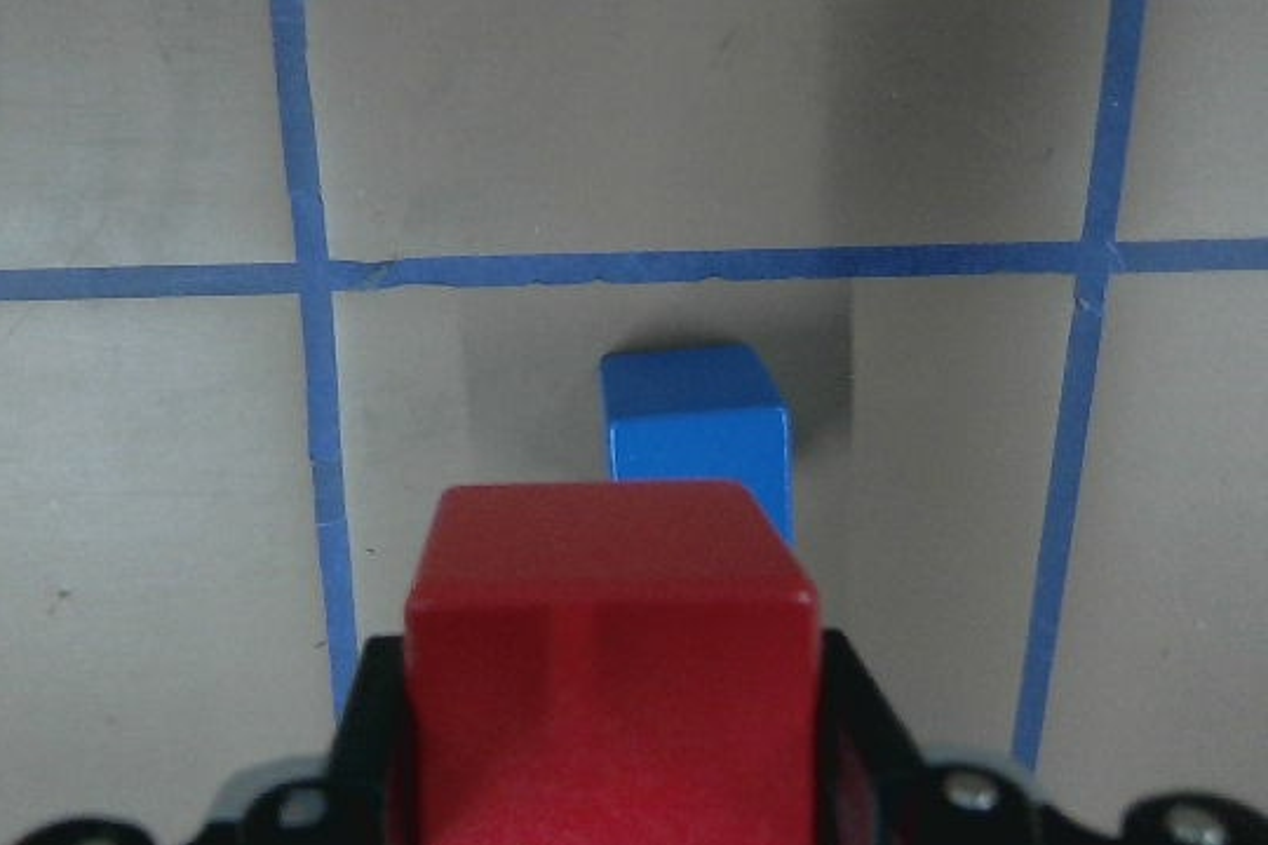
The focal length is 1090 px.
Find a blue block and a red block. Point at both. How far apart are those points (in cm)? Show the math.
Blue block: at (691, 414), depth ≈ 29.4 cm
Red block: at (614, 639), depth ≈ 13.3 cm
Difference in the image plane ≈ 3.5 cm
Depth difference = 29.4 - 13.3 = 16.1 cm
Straight-line distance = √(difference in the image plane² + depth difference²) = √(3.5² + 16.1²) = 16.5 cm
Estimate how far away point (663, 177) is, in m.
0.323
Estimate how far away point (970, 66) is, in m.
0.313
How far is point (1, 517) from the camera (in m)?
0.357
